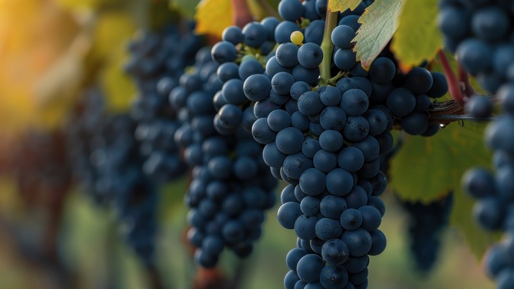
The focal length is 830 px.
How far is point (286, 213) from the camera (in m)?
0.422
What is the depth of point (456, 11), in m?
0.348
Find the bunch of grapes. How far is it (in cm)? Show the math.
Position in the image: (223, 151)
Edge pixels: (216, 263), (218, 45)
Apparent span = sqrt((218 - 216)**2 + (263 - 45)**2) = 218 px
Actual span ~ 13.7 cm
Distance = focal length * actual span / apparent span = 830 * 13.7 / 218 = 52.2 cm
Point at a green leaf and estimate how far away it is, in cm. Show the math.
Position in the image: (444, 174)
Edge pixels: (426, 138), (480, 256)
Apparent span = sqrt((480 - 426)**2 + (256 - 138)**2) = 130 px
Actual span ~ 8.1 cm
Distance = focal length * actual span / apparent span = 830 * 8.1 / 130 = 51.7 cm
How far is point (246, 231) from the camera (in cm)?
52.2
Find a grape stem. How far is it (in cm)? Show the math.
Position in the image: (327, 47)
Edge pixels: (324, 84), (331, 11)
Apparent span = sqrt((331 - 324)**2 + (84 - 11)**2) = 73 px
Actual span ~ 3.8 cm
Distance = focal length * actual span / apparent span = 830 * 3.8 / 73 = 43.2 cm
